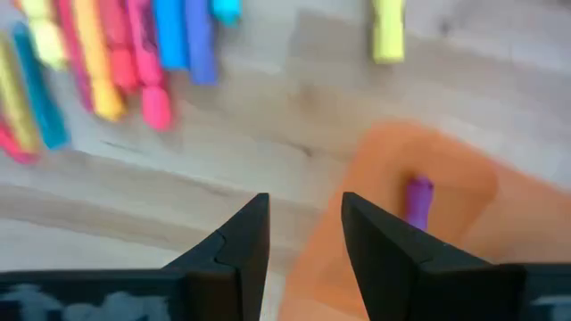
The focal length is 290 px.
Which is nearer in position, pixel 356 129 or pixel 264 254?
pixel 264 254

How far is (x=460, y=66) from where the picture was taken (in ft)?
0.612

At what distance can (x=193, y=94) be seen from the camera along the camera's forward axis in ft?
0.667

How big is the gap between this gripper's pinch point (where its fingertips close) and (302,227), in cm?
12.8

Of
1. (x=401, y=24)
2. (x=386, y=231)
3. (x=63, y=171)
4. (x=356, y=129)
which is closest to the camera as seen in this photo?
(x=386, y=231)

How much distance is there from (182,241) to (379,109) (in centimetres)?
18.7

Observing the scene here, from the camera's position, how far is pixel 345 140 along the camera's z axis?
0.207m

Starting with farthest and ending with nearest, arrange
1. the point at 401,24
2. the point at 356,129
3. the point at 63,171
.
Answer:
the point at 63,171, the point at 356,129, the point at 401,24

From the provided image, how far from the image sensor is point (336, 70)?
7.59 inches

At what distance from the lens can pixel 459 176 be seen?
8.30 inches

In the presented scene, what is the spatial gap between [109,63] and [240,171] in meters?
0.112

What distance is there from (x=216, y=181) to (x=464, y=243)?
201mm

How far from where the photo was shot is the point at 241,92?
0.201 meters

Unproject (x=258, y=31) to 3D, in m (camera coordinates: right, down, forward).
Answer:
(-0.017, -0.083, 0.188)

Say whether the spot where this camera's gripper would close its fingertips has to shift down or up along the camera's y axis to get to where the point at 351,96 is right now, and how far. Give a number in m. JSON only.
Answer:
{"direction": "up", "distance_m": 0.061}

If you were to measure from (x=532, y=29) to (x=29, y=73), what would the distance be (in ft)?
1.084

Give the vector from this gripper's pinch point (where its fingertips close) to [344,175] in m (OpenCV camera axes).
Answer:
(0.034, -0.007, 0.107)

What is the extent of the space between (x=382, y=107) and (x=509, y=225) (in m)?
0.138

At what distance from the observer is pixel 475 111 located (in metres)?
0.195

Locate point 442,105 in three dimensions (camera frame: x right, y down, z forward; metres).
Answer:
(0.107, -0.036, 0.195)

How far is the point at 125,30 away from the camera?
180mm

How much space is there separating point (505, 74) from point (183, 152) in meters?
0.226

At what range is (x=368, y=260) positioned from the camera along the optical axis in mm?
87

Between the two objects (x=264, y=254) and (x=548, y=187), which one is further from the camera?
(x=548, y=187)

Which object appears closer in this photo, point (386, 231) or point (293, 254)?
point (386, 231)

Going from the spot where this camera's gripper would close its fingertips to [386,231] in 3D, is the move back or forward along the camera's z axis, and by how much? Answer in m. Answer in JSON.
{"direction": "back", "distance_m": 0.033}

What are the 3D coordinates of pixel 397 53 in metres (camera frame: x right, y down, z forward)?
(0.067, -0.062, 0.172)
